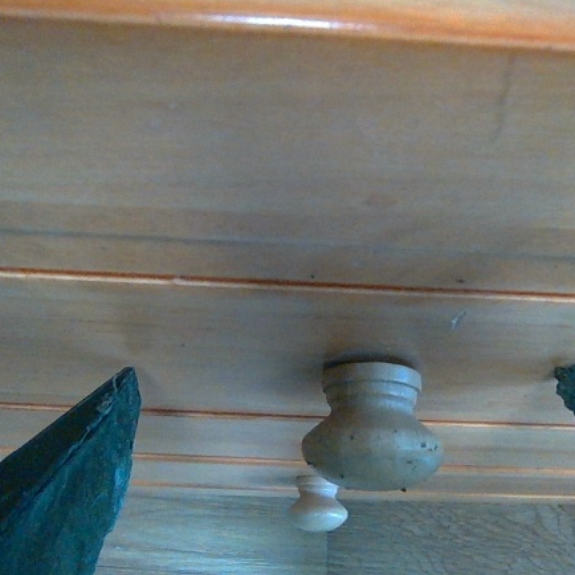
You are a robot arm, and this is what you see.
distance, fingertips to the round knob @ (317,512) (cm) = 14
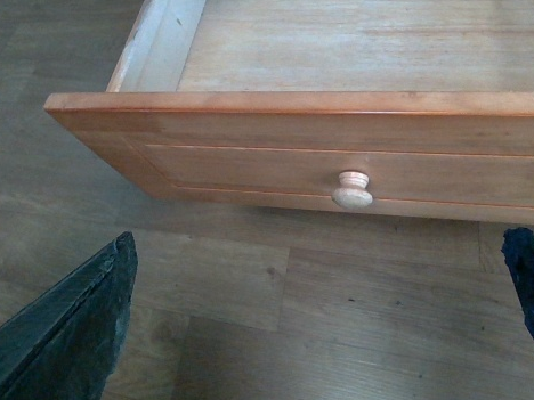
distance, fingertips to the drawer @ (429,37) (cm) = 32
